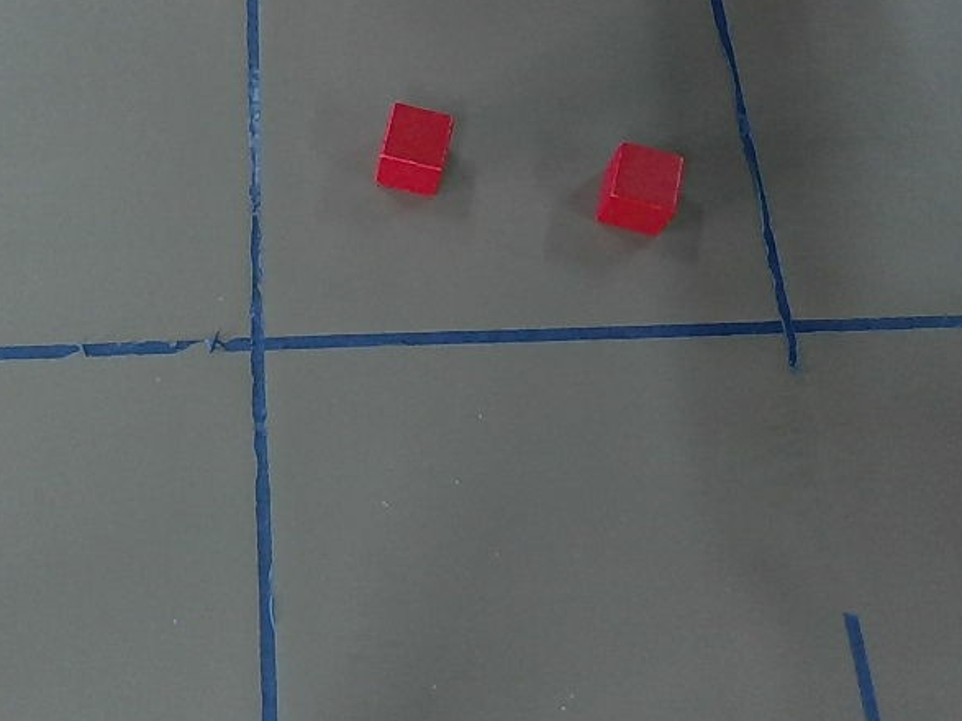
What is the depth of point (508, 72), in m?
0.94
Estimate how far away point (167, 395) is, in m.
0.82
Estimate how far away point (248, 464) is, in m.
0.80
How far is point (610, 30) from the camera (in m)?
0.96
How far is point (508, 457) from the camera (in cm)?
80.9
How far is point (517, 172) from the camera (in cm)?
90.4
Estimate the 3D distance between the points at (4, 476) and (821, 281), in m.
0.63
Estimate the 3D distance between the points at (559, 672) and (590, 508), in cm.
11.1
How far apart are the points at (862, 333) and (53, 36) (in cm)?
67.9
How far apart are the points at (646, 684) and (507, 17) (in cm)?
52.6
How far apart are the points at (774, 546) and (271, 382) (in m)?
0.37
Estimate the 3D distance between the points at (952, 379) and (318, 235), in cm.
48.8
